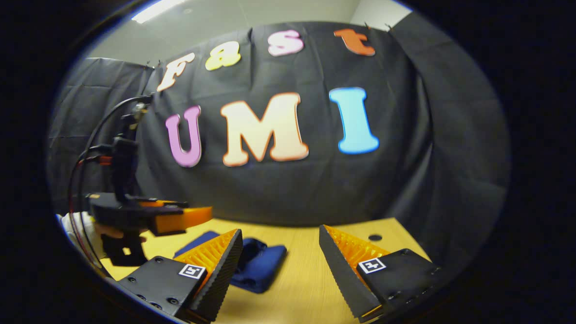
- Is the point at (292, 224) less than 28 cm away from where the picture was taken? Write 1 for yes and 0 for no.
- 0
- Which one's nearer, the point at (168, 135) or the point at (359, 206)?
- The point at (359, 206).
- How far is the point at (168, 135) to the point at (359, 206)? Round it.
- 108 cm.
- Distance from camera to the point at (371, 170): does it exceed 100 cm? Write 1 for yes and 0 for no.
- 0
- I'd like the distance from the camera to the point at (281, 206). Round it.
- 63 cm.
